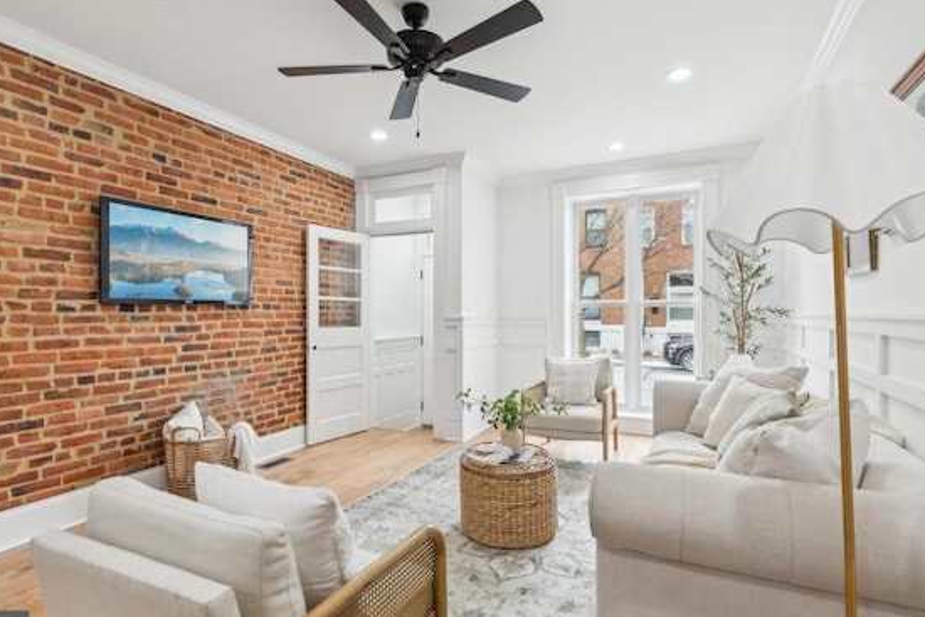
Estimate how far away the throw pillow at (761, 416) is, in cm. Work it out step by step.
Endpoints: (715, 449), (798, 400)
True size ≈ 34.9 cm
Size in pixels = sqrt((798 - 715)^2 + (449 - 400)^2) = 96 px
Focal length ≈ 510 px
Distance from the camera = focal length * true size / size in pixels = 510 * 34.9 / 96 = 185.4 cm
